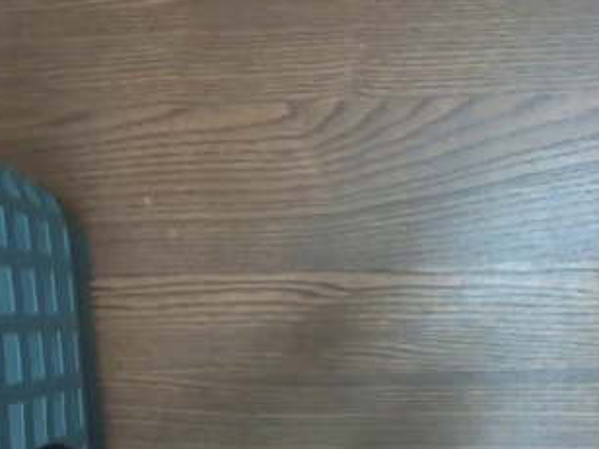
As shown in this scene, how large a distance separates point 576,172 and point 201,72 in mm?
280

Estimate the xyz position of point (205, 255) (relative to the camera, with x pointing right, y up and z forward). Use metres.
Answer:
(-0.065, -0.023, 0.468)

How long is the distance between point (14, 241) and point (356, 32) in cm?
26.2

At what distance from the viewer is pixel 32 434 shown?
361 mm

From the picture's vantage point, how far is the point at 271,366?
0.447 meters

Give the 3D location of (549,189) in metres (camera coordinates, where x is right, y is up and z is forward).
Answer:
(0.173, 0.025, 0.418)

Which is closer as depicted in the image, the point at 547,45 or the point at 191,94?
the point at 547,45

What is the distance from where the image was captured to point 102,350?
18.76 inches

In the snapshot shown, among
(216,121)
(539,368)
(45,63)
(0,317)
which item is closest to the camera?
(0,317)

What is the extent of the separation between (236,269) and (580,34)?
296 mm

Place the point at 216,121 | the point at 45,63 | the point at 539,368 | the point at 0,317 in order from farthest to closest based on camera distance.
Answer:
1. the point at 45,63
2. the point at 216,121
3. the point at 539,368
4. the point at 0,317

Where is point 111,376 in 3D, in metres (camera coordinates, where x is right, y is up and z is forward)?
(-0.131, -0.109, 0.473)

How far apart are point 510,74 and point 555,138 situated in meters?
0.056

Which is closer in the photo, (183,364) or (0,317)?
(0,317)

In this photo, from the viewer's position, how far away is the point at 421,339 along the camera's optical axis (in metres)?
0.425

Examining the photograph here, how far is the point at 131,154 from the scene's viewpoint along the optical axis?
1.610 feet

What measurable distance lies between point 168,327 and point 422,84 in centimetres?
25.1

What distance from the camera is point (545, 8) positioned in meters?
0.436

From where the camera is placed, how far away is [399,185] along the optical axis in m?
0.443

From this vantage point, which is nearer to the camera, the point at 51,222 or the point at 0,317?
the point at 0,317

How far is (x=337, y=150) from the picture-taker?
0.456 metres

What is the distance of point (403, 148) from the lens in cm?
44.5

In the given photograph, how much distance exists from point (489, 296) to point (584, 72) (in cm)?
17.2
